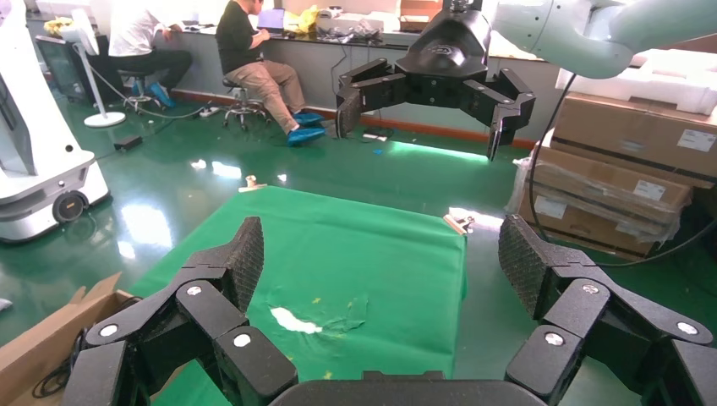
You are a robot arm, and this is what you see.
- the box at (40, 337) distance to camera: 1.8 feet
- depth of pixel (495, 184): 8.5 feet
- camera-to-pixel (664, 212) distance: 5.5 feet
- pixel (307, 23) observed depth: 11.3 feet
